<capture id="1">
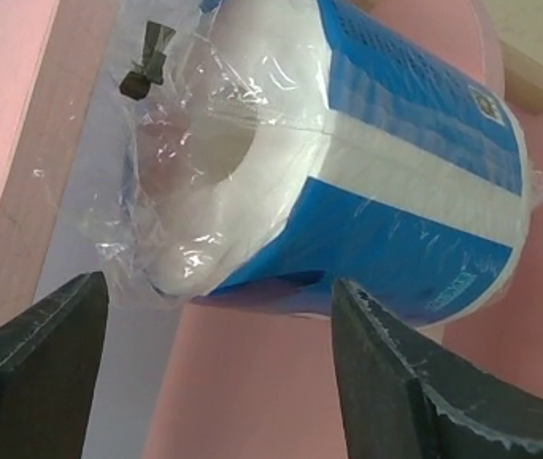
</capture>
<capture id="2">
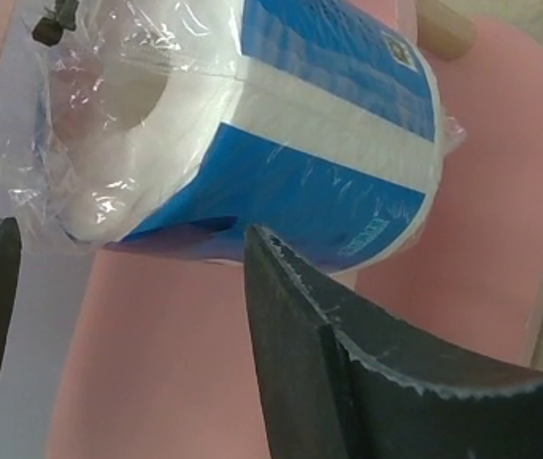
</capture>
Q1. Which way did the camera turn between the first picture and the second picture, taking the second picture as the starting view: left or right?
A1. Left

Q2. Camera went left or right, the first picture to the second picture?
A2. Right

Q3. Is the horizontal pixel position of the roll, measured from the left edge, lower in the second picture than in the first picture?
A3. Yes

